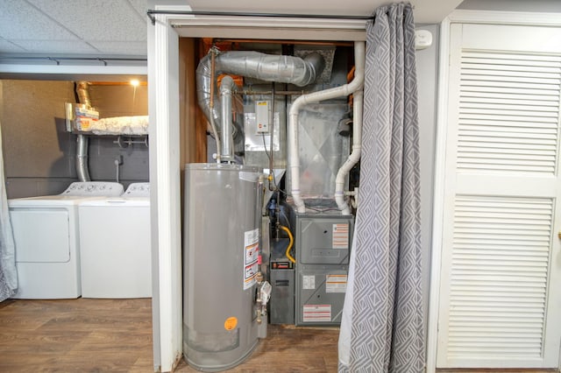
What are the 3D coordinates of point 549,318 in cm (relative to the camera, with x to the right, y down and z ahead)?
(164, 80, 126)

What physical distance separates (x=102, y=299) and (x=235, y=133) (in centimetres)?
202

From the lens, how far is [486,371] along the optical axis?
1293 millimetres

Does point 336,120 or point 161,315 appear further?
point 336,120

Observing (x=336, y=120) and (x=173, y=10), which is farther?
(x=336, y=120)

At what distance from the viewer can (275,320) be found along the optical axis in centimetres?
166

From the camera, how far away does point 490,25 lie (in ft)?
3.82

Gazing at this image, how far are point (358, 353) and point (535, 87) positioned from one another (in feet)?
5.82

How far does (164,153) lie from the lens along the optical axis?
1.15 metres

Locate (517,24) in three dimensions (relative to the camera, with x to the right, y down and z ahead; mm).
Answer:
(1333, -909, 1162)

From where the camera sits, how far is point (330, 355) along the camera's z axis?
138 centimetres

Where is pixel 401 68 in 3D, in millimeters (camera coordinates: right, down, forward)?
(601, -584, 1023)

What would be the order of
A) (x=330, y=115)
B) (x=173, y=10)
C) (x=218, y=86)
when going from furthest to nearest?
(x=330, y=115) > (x=218, y=86) > (x=173, y=10)

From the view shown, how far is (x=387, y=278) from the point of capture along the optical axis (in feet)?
3.24

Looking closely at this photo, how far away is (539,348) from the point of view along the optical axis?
1.28 metres

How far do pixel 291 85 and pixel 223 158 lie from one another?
44.6 inches

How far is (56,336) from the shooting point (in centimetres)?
152

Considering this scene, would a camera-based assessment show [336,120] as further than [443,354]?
Yes

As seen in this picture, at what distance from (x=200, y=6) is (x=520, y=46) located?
1.78 metres

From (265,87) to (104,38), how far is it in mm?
1358

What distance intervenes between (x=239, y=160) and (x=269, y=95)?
698mm

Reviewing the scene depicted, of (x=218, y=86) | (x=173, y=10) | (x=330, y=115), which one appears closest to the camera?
(x=173, y=10)

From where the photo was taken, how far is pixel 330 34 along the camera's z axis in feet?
3.94
